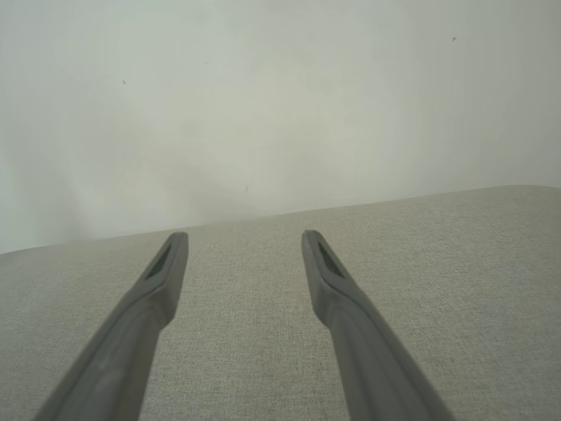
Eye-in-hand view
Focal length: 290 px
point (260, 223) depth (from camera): 42.9 cm
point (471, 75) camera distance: 50.5 cm
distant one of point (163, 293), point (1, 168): Point (1, 168)
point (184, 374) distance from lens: 20.1 cm
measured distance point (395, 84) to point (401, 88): 1.2 cm
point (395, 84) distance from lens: 51.8 cm
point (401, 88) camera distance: 52.1 cm
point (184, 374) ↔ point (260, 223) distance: 25.5 cm
